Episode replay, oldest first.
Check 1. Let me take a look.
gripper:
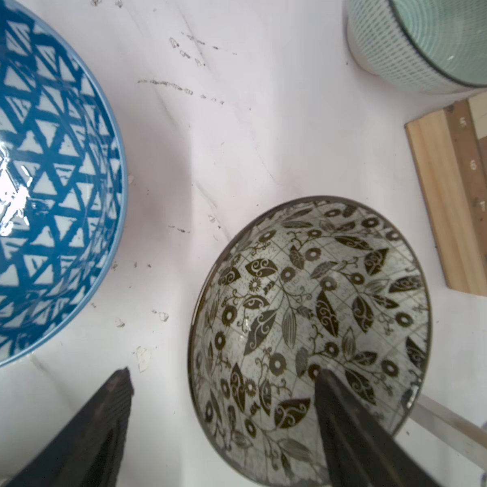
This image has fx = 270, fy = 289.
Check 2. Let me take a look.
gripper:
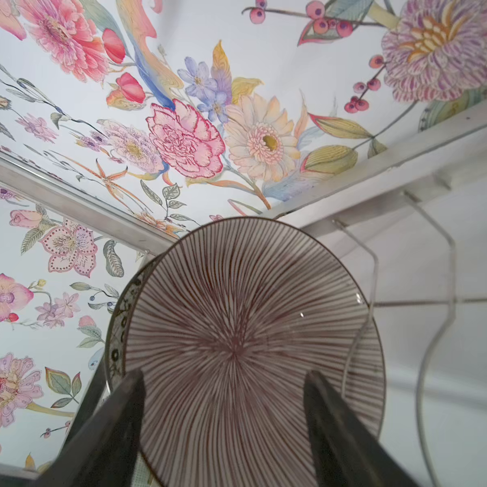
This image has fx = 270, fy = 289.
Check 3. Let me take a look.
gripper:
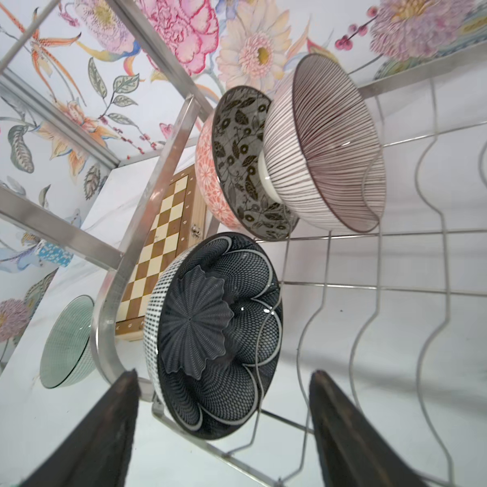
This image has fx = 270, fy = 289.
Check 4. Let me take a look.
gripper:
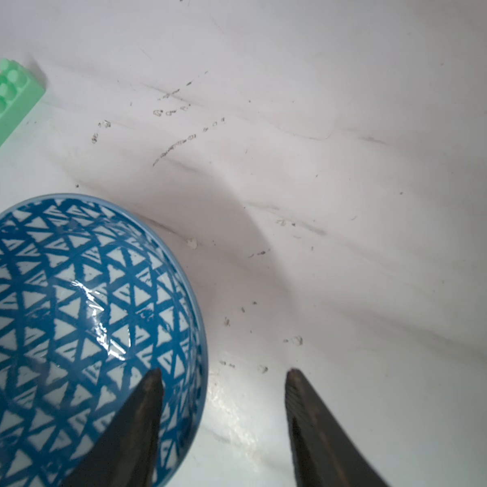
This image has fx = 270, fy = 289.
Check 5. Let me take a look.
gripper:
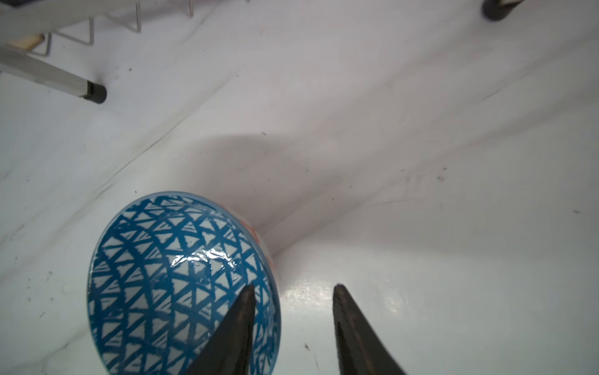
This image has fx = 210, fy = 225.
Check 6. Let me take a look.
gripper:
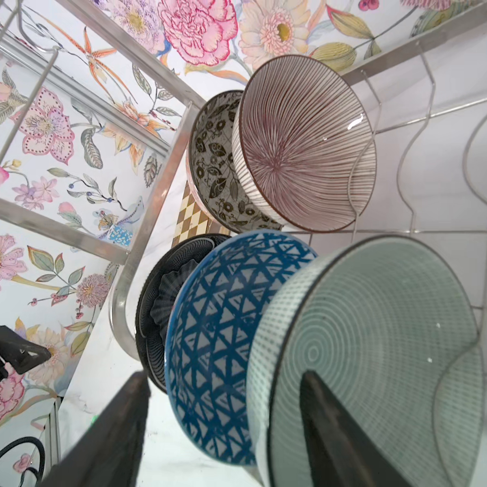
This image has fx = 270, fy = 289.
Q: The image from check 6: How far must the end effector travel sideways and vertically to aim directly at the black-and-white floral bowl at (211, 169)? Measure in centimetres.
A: 0.6 cm left; 1.8 cm up
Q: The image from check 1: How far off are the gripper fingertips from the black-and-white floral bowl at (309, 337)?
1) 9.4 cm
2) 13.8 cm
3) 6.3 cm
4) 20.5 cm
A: 1)
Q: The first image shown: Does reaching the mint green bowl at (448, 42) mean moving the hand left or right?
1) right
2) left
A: 1)
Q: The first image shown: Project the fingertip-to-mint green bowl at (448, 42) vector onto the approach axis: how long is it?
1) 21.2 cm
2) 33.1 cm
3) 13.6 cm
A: 3)
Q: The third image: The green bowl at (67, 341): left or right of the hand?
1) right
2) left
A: 2)
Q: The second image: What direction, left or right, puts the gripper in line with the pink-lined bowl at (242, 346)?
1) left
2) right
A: 2)
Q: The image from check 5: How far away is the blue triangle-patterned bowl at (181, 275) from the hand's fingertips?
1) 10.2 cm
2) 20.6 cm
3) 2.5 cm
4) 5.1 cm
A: 1)
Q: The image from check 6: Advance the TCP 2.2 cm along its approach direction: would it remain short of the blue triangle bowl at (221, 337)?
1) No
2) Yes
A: 2)
